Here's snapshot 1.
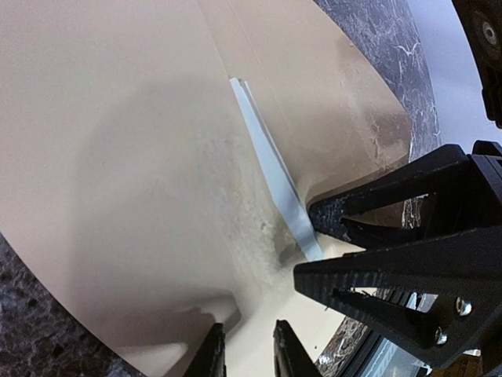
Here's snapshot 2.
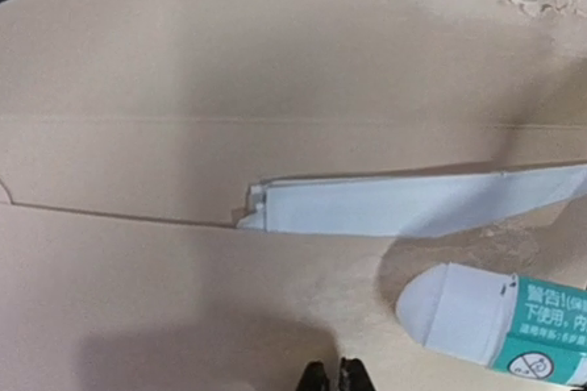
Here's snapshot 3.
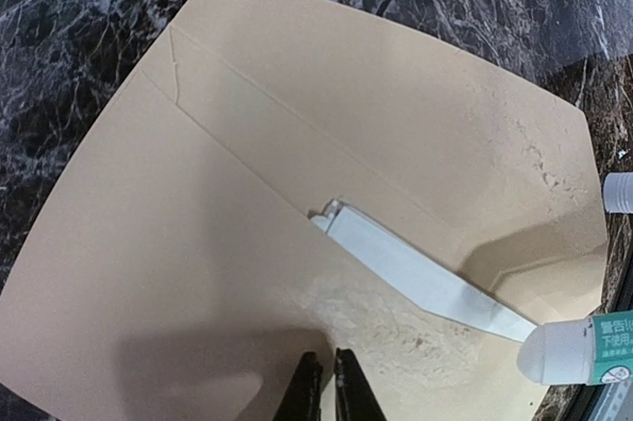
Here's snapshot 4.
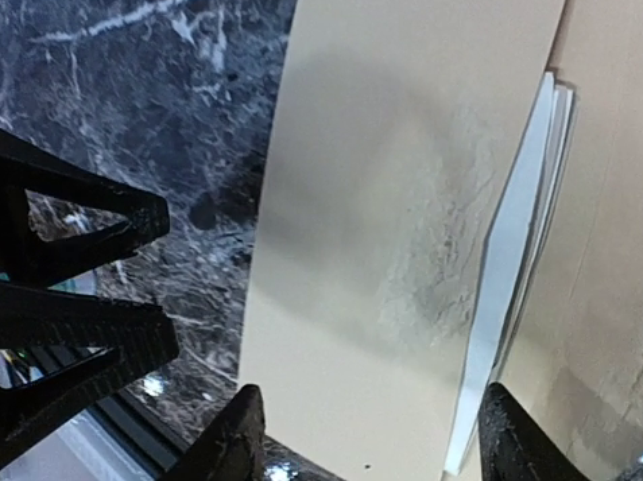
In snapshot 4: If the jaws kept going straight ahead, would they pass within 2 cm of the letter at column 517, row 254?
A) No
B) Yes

A

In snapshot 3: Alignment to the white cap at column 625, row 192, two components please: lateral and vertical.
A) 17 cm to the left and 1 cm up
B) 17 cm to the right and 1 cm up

B

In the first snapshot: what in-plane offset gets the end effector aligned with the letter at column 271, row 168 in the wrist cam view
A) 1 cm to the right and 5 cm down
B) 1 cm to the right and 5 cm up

B

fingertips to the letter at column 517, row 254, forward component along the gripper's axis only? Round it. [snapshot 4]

4 cm

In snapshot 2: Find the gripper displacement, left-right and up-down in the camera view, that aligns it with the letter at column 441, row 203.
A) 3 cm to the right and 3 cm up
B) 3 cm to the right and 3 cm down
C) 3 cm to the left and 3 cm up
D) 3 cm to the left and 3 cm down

A

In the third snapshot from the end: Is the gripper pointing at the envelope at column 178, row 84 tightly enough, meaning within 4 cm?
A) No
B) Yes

A

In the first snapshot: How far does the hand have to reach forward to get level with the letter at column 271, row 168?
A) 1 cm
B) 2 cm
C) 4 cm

C

